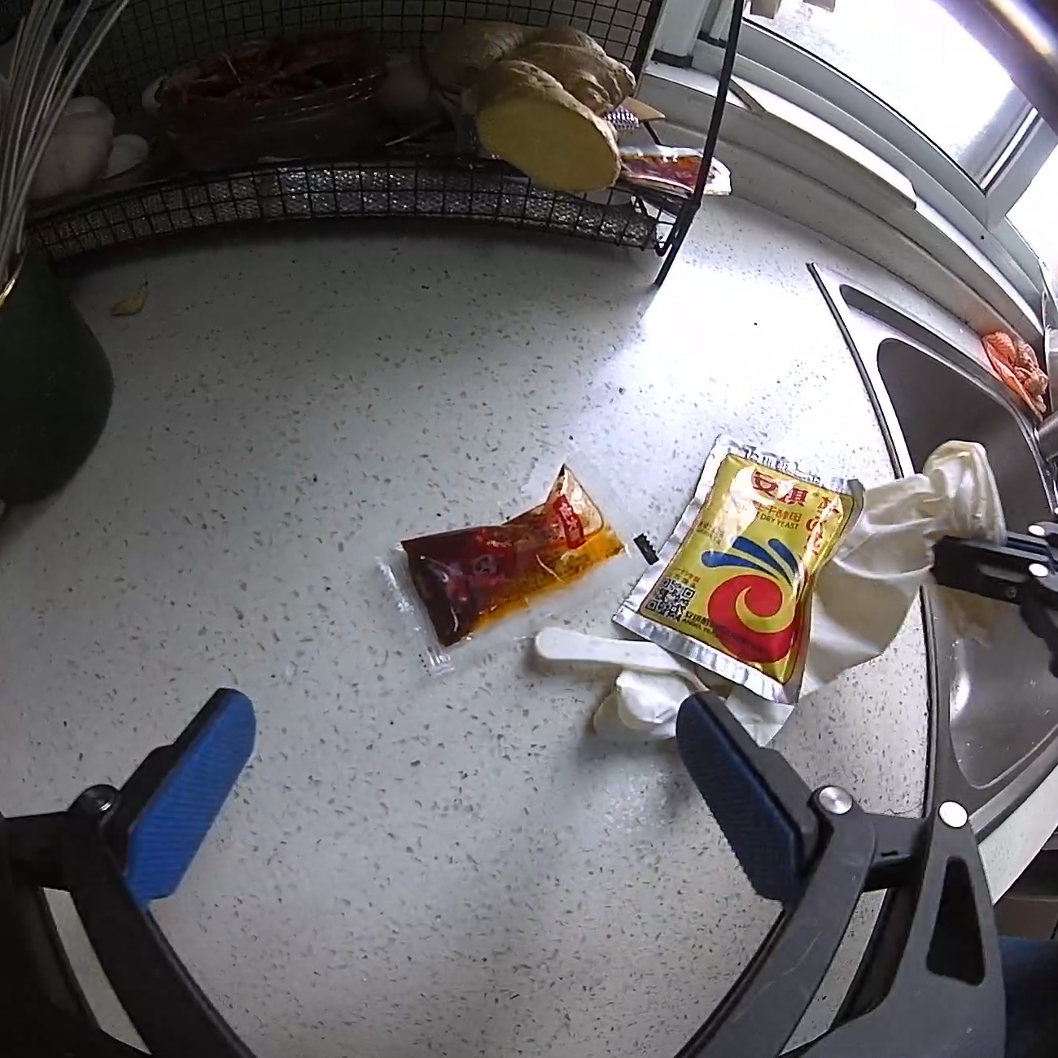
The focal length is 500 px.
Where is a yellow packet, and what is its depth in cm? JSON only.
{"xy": [748, 570], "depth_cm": 19.7}
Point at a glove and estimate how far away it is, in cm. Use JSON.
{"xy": [870, 570], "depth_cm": 17.5}
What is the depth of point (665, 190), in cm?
20.2
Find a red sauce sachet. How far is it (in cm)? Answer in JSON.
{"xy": [504, 570], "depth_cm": 20.0}
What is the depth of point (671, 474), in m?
0.227
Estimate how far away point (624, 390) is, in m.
0.240
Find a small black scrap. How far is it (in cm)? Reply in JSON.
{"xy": [646, 548], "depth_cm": 21.5}
